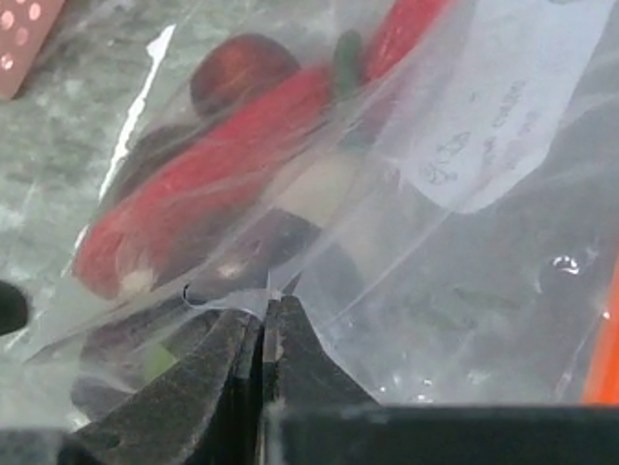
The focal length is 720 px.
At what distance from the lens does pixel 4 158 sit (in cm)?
36.3

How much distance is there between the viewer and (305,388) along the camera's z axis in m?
0.092

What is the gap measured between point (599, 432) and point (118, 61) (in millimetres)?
368

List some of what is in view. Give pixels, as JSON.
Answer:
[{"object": "clear plastic zip-top bag", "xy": [504, 155]}]

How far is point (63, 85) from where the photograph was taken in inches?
14.61

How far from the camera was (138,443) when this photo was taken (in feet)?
0.239

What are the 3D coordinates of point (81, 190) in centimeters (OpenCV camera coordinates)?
(-11.3, -2.1, 35.5)

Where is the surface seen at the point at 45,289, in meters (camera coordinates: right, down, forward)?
(-0.127, 0.027, 0.343)

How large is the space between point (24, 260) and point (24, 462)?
0.338 metres

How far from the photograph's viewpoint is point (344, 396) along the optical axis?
9.2cm

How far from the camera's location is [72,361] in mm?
328

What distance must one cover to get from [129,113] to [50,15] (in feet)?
0.230

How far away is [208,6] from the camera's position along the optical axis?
376mm

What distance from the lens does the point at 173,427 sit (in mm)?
78
